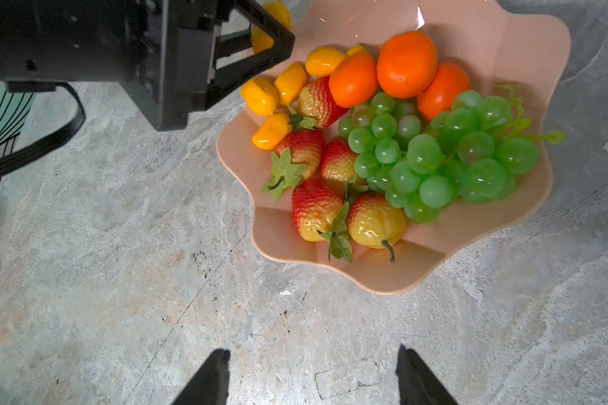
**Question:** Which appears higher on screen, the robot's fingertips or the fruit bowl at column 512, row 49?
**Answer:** the fruit bowl at column 512, row 49

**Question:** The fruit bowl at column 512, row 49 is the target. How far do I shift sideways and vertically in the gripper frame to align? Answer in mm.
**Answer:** right: 141, then up: 75

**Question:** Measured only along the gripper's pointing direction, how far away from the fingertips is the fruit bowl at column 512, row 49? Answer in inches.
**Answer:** 6.7

